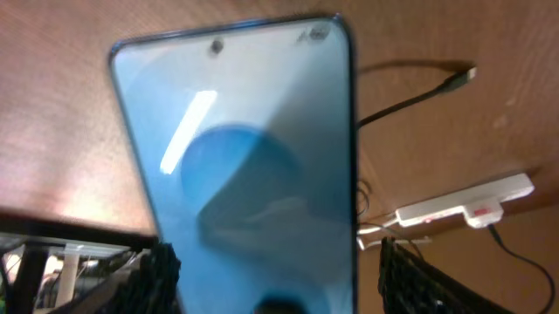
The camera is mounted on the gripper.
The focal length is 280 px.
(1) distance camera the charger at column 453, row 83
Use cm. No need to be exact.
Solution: Roughly 22 centimetres from the viewpoint.
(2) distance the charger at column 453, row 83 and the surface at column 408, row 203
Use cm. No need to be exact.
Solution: Close to 32 centimetres.
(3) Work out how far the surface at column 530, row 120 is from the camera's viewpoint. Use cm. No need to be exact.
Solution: Approximately 30 centimetres.
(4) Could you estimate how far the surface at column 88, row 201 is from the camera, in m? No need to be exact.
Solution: 0.30 metres.
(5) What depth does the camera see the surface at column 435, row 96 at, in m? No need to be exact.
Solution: The surface at column 435, row 96 sits about 0.23 metres away.
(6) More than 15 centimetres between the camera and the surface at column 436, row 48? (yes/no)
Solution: Yes.
